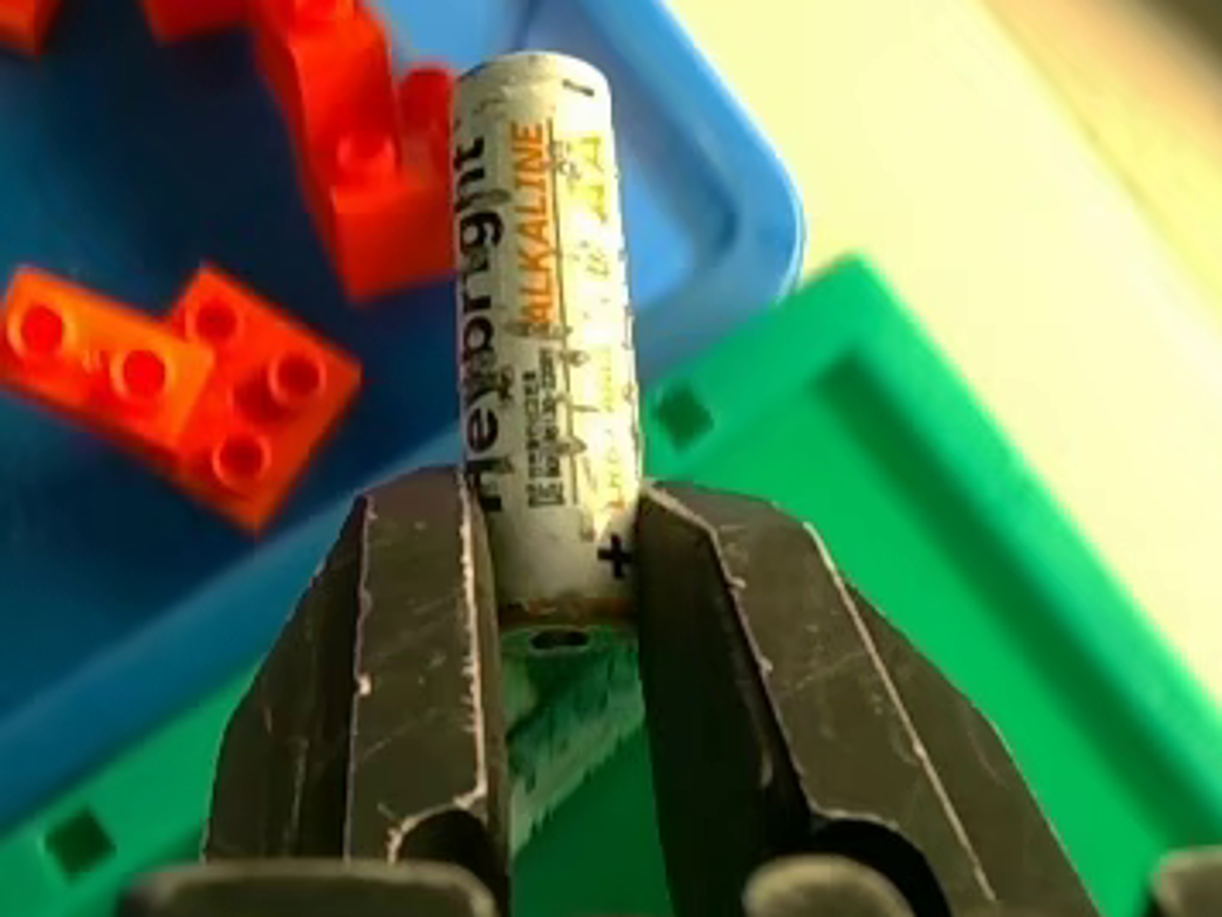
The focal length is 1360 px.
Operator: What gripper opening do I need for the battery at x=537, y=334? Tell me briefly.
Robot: Looks like 1.5 centimeters.
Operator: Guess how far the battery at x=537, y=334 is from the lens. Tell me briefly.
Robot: 11.6 centimeters, roughly.
